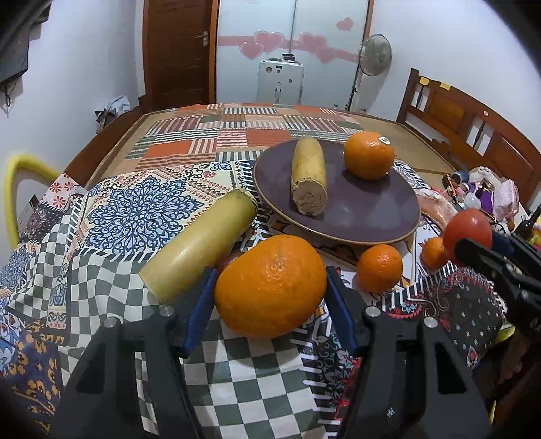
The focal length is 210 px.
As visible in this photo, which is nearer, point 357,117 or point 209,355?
point 209,355

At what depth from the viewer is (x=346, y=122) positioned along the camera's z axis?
1.056 meters

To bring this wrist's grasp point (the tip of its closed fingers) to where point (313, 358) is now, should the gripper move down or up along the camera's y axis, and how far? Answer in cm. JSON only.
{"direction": "down", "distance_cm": 5.5}

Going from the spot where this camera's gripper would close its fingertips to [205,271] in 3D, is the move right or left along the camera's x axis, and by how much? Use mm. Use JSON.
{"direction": "left", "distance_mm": 35}

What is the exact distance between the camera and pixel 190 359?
0.101m

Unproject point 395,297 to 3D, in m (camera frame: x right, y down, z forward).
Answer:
(0.103, 0.066, 0.141)

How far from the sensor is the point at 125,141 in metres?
0.726

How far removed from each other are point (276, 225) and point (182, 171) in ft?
0.494

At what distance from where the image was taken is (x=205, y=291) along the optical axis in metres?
0.091

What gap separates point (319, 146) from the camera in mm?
228

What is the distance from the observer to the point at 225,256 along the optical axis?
0.150m

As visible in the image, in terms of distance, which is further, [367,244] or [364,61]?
[364,61]

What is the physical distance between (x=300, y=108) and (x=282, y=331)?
1.287 m

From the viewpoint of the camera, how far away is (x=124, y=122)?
757 millimetres

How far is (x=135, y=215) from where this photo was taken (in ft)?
0.623

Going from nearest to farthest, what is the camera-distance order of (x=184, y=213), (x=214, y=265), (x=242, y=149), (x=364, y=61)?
(x=214, y=265) < (x=184, y=213) < (x=242, y=149) < (x=364, y=61)

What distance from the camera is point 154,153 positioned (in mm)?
648

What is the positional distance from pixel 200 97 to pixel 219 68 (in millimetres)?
758

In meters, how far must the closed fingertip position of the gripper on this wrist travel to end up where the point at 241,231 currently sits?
0.046

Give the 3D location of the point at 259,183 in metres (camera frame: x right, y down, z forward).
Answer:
(-0.011, -0.033, 0.198)

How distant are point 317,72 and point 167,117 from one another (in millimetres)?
1578

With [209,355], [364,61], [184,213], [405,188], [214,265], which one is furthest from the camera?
[364,61]

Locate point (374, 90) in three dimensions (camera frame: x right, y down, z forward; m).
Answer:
(1.024, -1.259, 1.581)

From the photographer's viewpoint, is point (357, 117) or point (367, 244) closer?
point (367, 244)

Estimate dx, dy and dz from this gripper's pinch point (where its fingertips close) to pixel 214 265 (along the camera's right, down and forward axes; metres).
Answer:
(-0.040, -0.001, 0.011)

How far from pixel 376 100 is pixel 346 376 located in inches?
87.10

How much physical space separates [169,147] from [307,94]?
1732 mm
